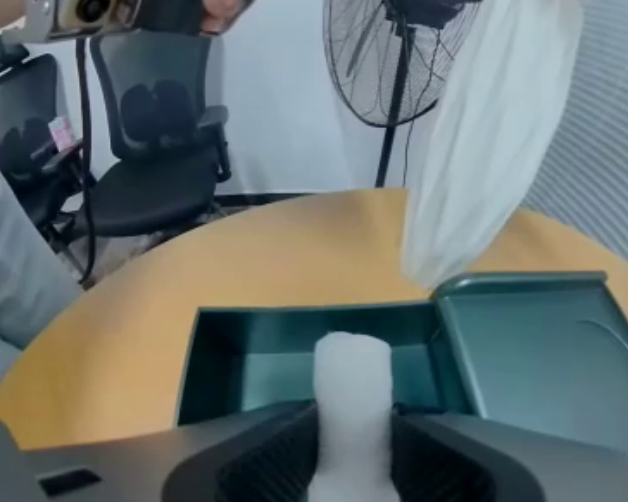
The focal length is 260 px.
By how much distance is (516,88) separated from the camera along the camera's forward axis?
88mm

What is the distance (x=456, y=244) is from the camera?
0.157m

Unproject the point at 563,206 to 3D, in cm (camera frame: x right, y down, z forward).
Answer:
(65.4, -13.7, 50.7)

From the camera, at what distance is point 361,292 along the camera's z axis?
8.36 inches

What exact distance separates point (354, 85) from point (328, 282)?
89.8 cm

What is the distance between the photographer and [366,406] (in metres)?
0.099

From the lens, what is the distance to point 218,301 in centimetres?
20.3

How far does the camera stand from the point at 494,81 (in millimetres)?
92

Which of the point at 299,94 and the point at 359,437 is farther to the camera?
the point at 299,94

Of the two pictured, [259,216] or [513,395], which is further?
[259,216]

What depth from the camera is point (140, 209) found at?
820 mm

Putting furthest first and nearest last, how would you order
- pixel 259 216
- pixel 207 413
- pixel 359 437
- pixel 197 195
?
1. pixel 197 195
2. pixel 259 216
3. pixel 207 413
4. pixel 359 437

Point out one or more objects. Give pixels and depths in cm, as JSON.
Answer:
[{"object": "lid", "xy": [540, 357], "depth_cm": 9.3}, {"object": "white bottle", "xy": [354, 440], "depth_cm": 9.3}, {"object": "open green box", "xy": [232, 357], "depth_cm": 16.0}]

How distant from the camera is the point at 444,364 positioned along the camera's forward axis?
125 millimetres

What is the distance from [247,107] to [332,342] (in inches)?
54.40

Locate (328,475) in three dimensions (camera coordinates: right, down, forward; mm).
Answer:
(3, 98, 90)

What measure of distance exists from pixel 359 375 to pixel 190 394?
79 mm

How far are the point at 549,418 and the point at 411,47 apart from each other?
2.968 ft
